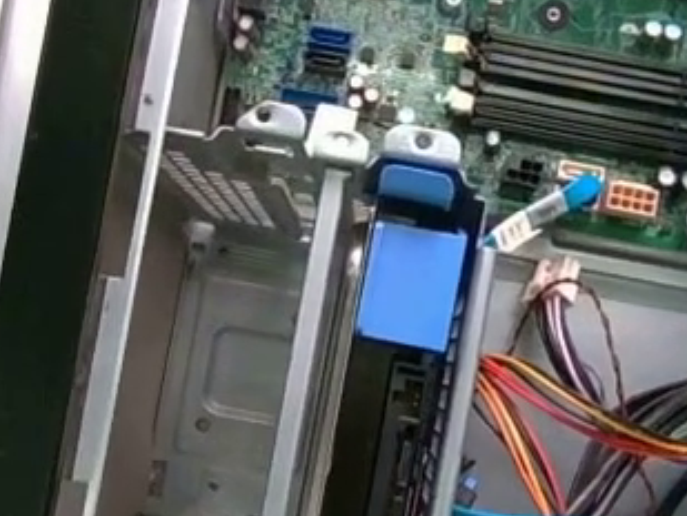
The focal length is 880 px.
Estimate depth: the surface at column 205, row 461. around 344 mm
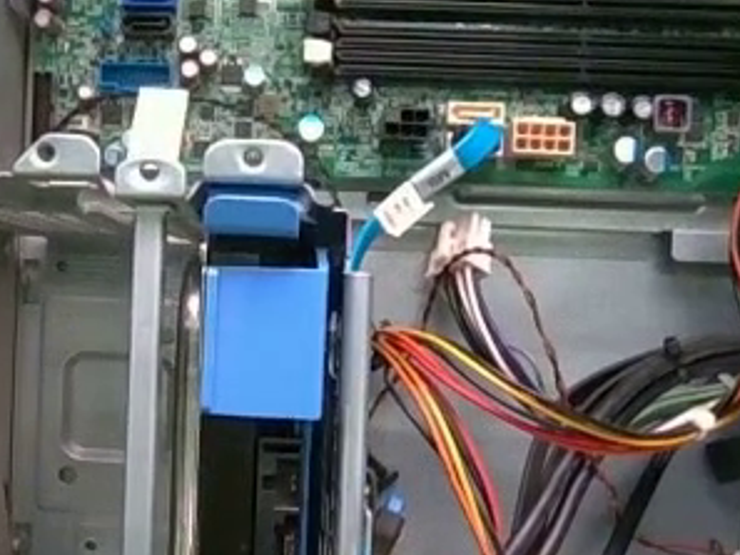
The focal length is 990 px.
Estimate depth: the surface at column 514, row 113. around 314 mm
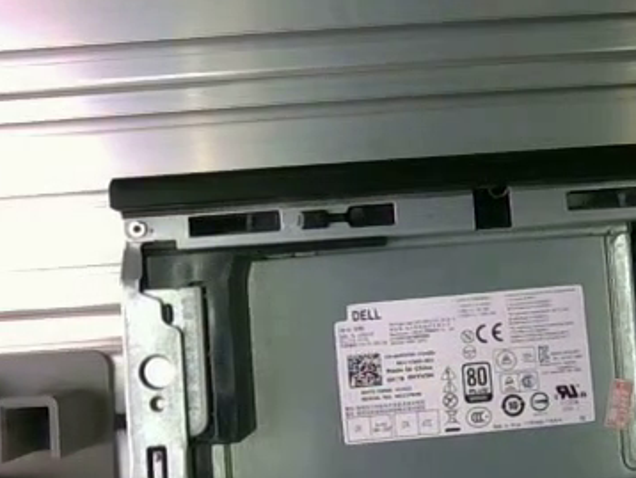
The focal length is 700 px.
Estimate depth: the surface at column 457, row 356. around 211 mm
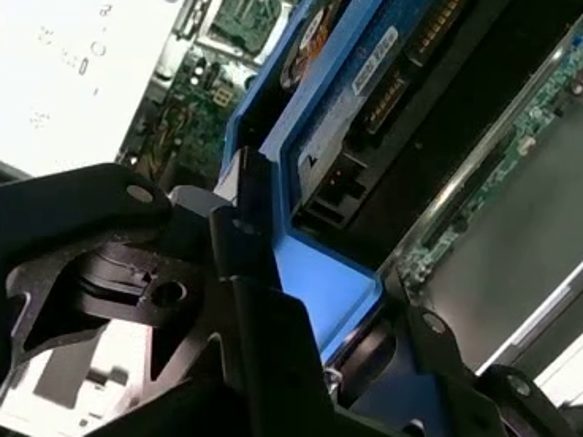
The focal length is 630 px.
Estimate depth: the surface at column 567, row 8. around 119 mm
